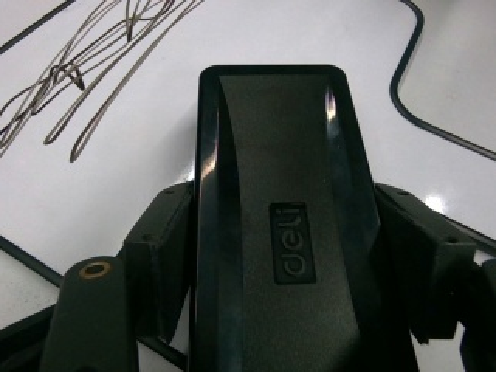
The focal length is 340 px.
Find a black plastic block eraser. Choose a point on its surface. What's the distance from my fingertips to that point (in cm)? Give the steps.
Where the fingertips would meet: pixel (283, 205), depth ≈ 11.2 cm
Black plastic block eraser: pixel (284, 225), depth ≈ 7.6 cm
Ahead = object depth - fingertip depth = 7.6 - 11.2 = -3.6 cm
Right of the fingertips ≈ -0.3 cm
Down from the fingertips ≈ 0.2 cm
Distance = sqrt(ahead^2 + right^2 + down^2) = sqrt((-3.6)^2 + (-0.3)^2 + 0.2^2) = 3.6 cm
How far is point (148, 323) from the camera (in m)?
0.067
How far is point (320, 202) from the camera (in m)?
0.079
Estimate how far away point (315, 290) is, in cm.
6.9
